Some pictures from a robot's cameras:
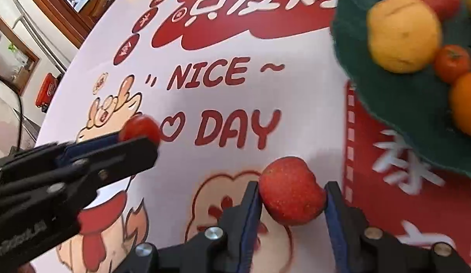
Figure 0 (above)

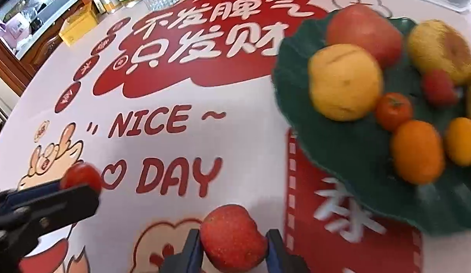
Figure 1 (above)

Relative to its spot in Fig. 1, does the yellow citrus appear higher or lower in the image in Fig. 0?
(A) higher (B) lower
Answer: A
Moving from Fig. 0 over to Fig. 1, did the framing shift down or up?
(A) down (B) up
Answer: B
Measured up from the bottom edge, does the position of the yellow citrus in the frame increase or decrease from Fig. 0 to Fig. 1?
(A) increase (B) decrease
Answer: B
